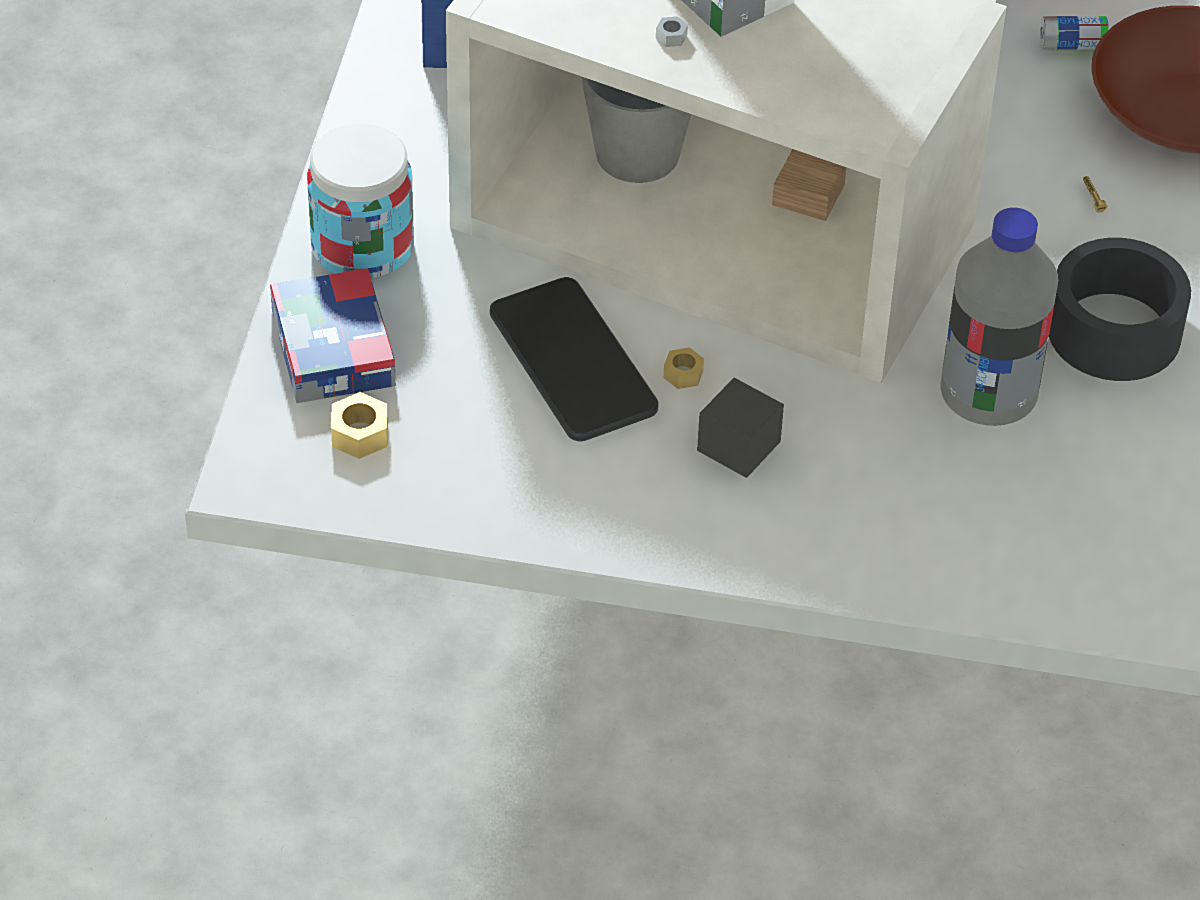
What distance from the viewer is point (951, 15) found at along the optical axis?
237.5cm

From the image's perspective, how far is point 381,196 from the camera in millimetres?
2430

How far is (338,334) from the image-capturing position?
7.921 feet

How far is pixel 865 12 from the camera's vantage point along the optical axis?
2.375 meters

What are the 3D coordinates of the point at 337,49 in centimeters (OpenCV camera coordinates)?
(-29.5, -45.0, 383.3)

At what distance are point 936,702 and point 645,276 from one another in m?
0.901

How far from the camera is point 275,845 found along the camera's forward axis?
10.240 ft

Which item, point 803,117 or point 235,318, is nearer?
point 803,117

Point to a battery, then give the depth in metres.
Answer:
(1072, 32), 2.651 metres

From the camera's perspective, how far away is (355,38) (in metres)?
2.662

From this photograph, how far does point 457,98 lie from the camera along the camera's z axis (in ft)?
7.955

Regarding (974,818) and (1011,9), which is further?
(974,818)

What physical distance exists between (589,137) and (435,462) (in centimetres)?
32.9

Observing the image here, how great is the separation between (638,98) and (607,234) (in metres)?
0.123

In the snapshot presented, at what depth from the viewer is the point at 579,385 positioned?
95.06 inches

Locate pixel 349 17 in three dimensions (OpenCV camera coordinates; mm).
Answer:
(-284, -491, 3869)

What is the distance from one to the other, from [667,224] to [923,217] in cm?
22.3

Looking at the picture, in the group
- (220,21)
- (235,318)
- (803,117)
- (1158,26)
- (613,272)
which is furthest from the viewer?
(220,21)
